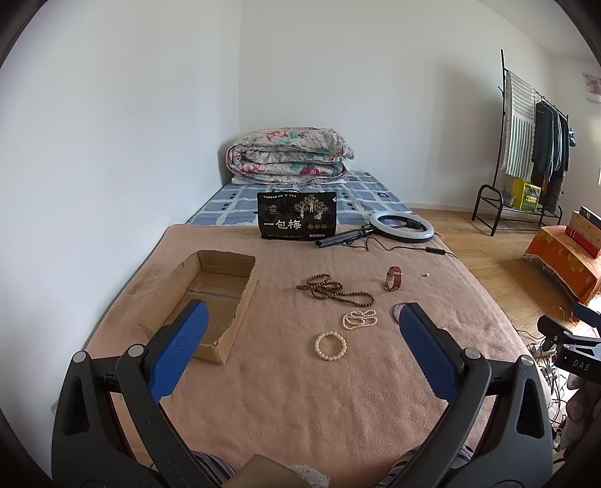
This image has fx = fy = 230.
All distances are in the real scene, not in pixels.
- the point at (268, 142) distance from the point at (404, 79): 1.29 metres.
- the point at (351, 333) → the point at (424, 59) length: 2.13 metres.
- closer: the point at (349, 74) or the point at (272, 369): The point at (272, 369).
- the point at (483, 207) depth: 1.82 metres.
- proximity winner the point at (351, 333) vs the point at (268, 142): The point at (351, 333).
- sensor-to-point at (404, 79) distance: 1.43 metres.
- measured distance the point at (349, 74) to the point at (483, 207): 1.81 metres.
